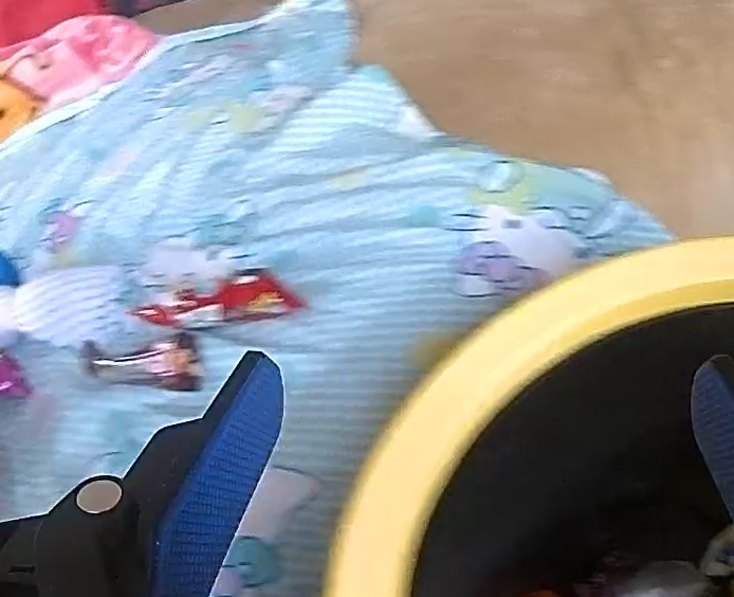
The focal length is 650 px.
distance camera pixel [594, 297]
Answer in a sentence.
Measured from the camera, pixel [594, 297] is 9.6 inches away.
How far does pixel [95, 127] lie from the point of view of this shot? Answer in a sentence.
Pixel [95, 127] is at a depth of 22.2 inches.
How much deeper does pixel [615, 53] sit in the image than pixel [598, 149]? Answer in a sentence.
From the viewpoint, pixel [615, 53] is farther than pixel [598, 149] by approximately 2.1 inches.
Give me the range from the camera to pixel [118, 556]. Answer in a sentence.
Pixel [118, 556] lies at roughly 3.0 inches from the camera.
